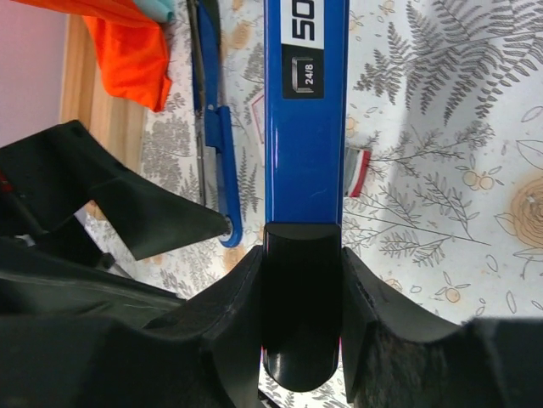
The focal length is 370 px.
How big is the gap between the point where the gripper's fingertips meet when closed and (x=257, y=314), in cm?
3.7

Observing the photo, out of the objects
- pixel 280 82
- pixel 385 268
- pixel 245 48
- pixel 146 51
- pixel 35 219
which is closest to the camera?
pixel 280 82

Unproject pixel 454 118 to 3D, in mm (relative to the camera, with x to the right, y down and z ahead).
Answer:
(120, -56, 231)

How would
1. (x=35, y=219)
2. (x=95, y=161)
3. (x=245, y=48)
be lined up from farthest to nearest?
(x=245, y=48)
(x=95, y=161)
(x=35, y=219)

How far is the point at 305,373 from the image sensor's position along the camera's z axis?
12.5cm

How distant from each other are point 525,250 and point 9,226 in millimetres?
292

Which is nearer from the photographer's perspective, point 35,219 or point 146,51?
point 35,219

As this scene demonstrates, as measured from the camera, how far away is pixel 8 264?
0.522 feet

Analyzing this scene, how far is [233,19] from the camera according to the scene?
403 mm

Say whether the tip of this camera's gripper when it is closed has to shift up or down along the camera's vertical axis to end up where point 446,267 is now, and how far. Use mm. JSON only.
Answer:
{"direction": "down", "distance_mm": 22}

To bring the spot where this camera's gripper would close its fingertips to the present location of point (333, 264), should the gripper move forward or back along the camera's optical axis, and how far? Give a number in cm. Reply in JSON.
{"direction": "back", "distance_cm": 2.9}

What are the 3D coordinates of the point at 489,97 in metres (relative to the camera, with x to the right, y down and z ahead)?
(0.135, -0.066, 0.215)

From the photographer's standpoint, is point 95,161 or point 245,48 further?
point 245,48

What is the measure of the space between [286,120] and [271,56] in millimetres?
20

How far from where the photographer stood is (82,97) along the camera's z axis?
69.0cm

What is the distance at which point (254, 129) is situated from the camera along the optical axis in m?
0.38

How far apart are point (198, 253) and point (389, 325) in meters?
0.40

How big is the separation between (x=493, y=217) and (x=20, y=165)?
0.903 ft

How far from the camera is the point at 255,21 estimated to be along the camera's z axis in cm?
37.7

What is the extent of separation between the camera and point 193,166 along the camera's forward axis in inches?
18.14

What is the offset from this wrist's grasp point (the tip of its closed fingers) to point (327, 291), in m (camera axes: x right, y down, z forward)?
(0.006, 0.009, -0.028)

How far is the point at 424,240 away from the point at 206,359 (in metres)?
0.22

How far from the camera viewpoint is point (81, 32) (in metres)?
0.67

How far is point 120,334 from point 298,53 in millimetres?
96

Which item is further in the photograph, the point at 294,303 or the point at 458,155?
the point at 458,155

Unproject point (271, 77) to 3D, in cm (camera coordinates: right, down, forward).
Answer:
(0.0, -3.9, 11.4)

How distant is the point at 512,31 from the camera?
206 mm
